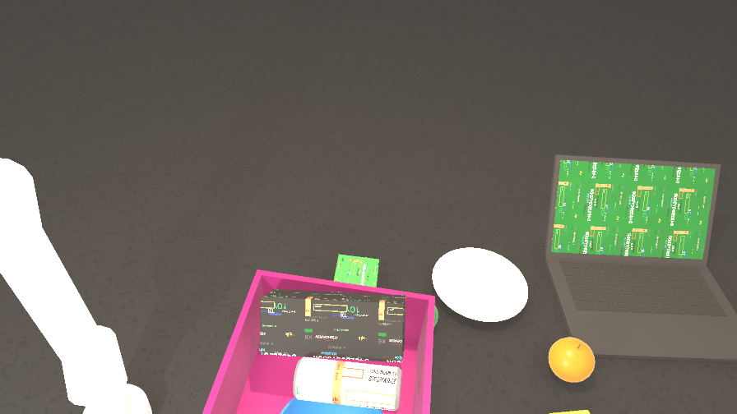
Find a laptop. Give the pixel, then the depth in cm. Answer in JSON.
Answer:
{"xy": [637, 259], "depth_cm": 101.0}

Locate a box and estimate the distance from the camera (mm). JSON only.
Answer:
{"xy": [333, 325], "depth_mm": 715}

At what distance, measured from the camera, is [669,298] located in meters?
0.946

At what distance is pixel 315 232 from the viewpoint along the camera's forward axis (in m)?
1.020

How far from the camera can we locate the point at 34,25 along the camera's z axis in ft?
5.163

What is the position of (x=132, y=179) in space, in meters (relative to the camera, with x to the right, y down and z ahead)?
(-0.479, -0.056, 1.095)

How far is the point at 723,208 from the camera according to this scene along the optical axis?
1.170 m

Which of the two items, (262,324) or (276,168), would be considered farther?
(276,168)

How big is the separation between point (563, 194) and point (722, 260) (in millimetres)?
358

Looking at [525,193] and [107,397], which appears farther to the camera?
[525,193]

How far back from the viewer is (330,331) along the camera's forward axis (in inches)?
28.18

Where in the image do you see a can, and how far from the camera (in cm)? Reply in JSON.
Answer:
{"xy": [347, 384], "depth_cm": 67.1}

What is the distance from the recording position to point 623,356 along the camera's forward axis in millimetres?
856

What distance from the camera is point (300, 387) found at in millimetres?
676

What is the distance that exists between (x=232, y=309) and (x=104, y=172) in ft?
1.501

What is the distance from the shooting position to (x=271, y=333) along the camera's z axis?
2.377 feet

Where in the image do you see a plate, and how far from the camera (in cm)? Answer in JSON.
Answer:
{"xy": [479, 284], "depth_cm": 94.9}

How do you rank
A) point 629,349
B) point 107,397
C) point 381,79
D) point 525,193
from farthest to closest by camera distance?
point 381,79, point 525,193, point 629,349, point 107,397

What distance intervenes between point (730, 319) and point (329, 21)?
1.365m

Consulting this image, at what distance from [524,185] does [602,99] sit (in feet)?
1.657

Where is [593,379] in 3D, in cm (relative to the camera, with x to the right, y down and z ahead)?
(34.5, 26.4, 82.8)
